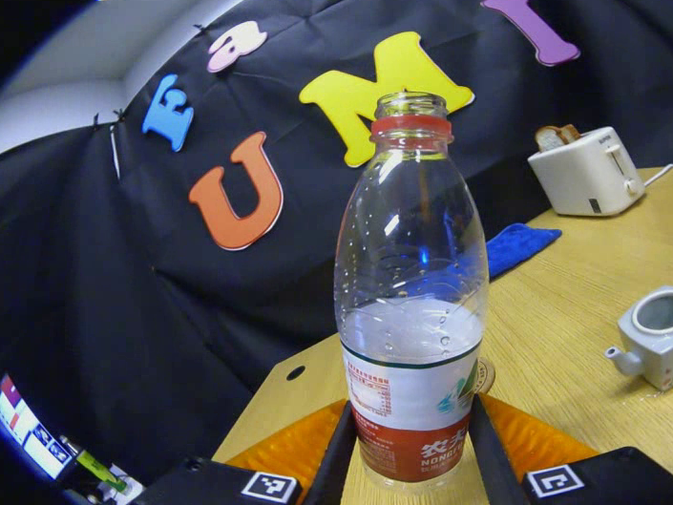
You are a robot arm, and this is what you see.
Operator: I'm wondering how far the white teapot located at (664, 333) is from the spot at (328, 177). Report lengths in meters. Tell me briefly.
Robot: Roughly 0.642 m.
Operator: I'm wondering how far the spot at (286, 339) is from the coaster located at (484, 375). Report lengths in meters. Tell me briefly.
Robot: Roughly 0.604 m.
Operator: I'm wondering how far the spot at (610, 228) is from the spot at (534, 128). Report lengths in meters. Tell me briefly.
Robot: Roughly 0.303 m.
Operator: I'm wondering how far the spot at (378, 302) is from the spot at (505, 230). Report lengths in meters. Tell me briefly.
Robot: Roughly 0.553 m.
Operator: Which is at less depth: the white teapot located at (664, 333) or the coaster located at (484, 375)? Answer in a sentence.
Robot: The white teapot is closer to the camera.
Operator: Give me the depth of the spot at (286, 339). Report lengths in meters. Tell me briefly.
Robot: Roughly 0.767 m.
